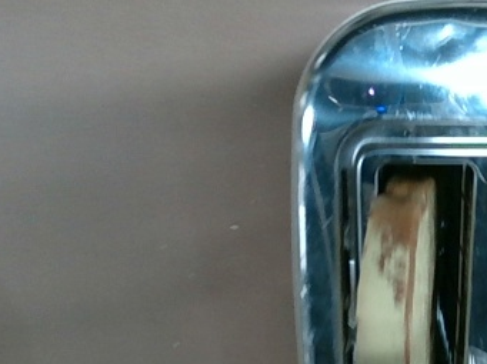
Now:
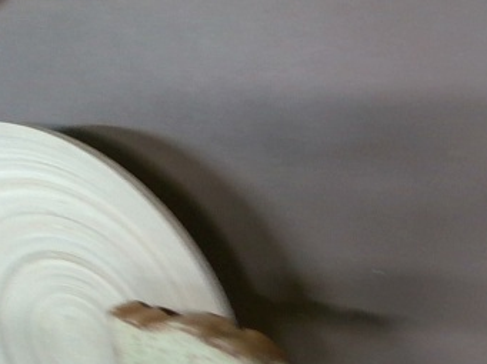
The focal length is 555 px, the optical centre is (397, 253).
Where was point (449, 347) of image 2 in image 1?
[25, 300]
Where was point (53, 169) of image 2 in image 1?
out of view
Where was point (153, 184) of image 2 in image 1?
out of view
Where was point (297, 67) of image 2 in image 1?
out of view
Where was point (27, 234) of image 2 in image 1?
out of view
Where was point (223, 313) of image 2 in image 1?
out of view
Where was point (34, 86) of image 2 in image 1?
out of view
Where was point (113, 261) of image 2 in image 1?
out of view
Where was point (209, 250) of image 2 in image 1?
out of view
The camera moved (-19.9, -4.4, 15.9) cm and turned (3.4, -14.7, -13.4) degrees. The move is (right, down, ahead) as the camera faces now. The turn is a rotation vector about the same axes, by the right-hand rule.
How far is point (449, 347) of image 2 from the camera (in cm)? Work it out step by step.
In image 1: (25, 300)
Lens distortion: too large to triangulate
Depth ≈ 30.9 cm
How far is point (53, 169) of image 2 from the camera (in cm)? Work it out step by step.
In image 1: out of view, so can't triangulate
Depth ≈ 30.9 cm
